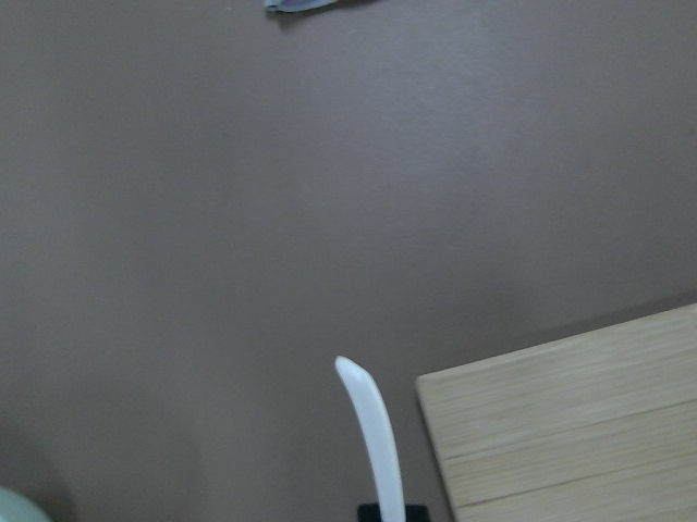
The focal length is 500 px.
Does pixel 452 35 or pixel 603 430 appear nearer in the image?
pixel 603 430

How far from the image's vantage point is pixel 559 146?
0.908 ft

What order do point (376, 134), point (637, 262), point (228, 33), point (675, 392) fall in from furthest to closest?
point (228, 33), point (376, 134), point (637, 262), point (675, 392)

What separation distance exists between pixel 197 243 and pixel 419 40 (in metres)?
0.178

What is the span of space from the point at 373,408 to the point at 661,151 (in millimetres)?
220

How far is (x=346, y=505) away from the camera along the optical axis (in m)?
0.263

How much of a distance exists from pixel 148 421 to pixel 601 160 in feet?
0.953

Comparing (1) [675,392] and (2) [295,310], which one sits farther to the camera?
(2) [295,310]

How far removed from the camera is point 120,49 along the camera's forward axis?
326mm

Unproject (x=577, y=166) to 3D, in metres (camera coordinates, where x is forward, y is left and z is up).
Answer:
(0.274, -0.124, 0.050)

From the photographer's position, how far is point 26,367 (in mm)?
302

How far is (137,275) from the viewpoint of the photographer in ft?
0.987

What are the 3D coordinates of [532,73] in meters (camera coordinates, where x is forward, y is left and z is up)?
(0.285, -0.103, 0.105)

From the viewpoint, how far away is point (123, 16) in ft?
1.081

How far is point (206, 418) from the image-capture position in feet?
0.925

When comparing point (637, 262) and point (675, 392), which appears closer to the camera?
point (675, 392)

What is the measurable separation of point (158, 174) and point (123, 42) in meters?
0.095

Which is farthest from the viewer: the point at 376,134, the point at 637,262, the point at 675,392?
the point at 376,134

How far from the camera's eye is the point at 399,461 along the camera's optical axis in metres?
0.262

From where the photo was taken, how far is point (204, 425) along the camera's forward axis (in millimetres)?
281

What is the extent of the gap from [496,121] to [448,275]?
0.092 metres

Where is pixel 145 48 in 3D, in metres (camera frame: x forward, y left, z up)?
(0.324, 0.132, 0.136)

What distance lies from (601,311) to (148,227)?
0.260 metres
